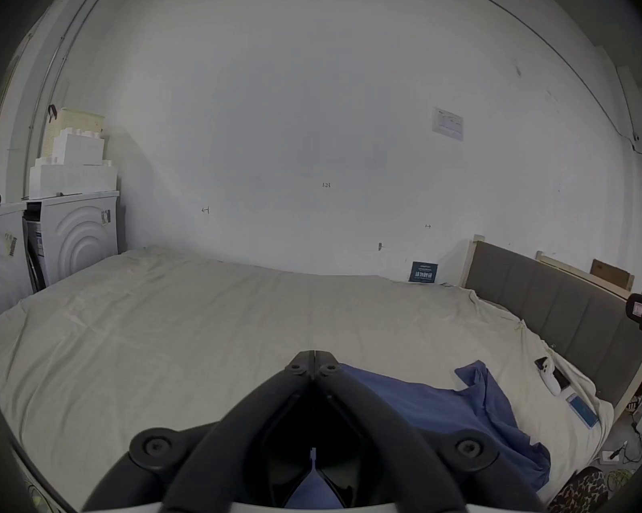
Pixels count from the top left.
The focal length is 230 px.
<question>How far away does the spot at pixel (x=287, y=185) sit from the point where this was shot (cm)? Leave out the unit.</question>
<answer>112.2</answer>
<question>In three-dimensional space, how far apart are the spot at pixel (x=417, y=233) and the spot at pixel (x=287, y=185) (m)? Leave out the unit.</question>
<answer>0.758</answer>
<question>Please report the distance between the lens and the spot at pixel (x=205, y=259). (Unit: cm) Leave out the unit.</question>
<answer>109.1</answer>
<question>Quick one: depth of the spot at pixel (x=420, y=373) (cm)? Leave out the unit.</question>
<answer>50.1</answer>
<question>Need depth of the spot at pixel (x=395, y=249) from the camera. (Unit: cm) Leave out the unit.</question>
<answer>123.0</answer>
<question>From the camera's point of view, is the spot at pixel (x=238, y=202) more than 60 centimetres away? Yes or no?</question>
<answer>Yes</answer>
